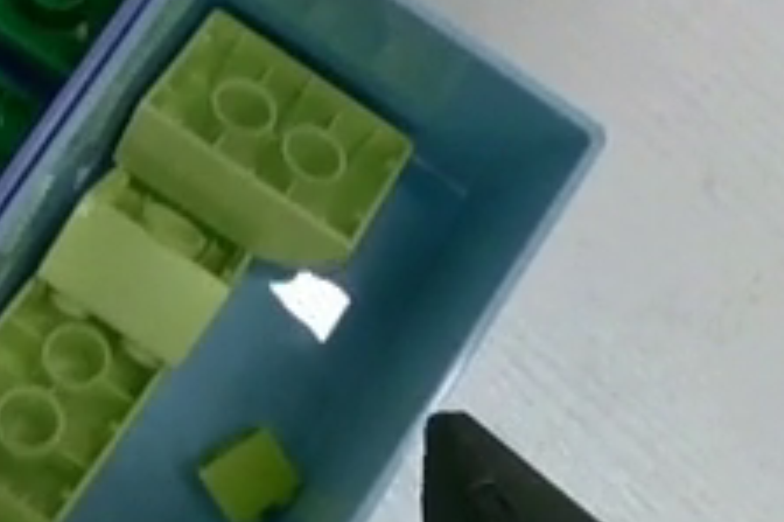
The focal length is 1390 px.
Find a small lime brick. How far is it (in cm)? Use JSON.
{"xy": [253, 485], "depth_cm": 26.6}
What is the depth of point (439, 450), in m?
0.134
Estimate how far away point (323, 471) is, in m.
0.259
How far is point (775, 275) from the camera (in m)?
0.300
